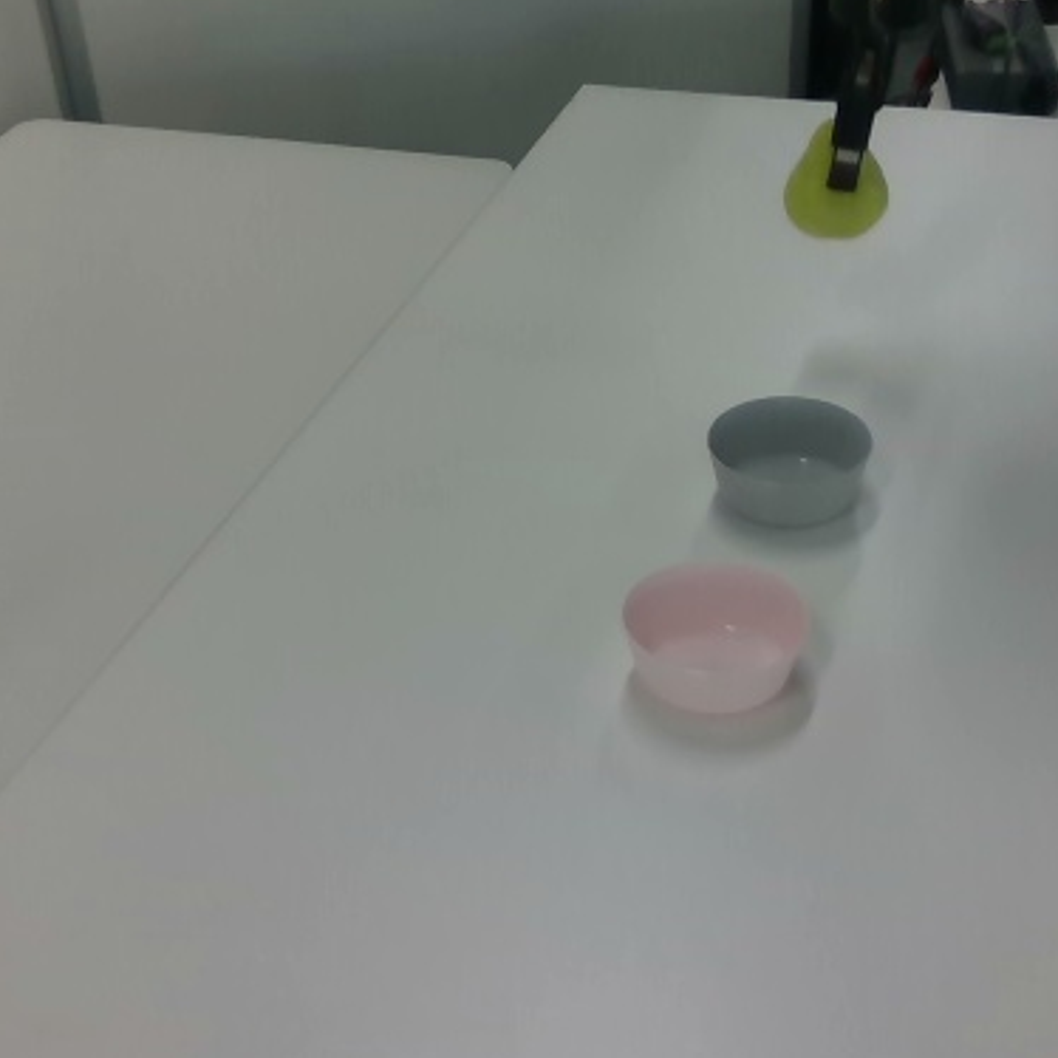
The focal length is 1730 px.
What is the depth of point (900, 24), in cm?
121.4
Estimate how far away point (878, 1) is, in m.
1.20
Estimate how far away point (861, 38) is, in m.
1.23
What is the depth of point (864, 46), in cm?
122.7
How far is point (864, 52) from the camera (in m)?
1.23
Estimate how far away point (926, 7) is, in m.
1.22
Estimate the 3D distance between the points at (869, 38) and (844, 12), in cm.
2.6
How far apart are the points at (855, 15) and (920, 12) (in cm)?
4.5
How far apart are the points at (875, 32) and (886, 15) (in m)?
0.01
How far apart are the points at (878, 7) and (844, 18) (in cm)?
2.8
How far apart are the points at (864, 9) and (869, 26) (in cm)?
1.3
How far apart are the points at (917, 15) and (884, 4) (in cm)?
2.9
